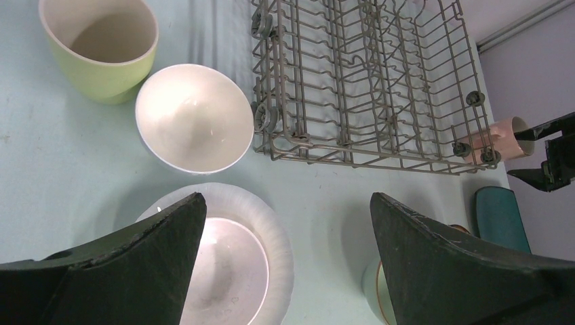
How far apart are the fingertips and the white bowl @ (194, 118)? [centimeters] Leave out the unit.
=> 23.5
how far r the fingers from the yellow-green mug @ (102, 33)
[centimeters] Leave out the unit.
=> 26.0
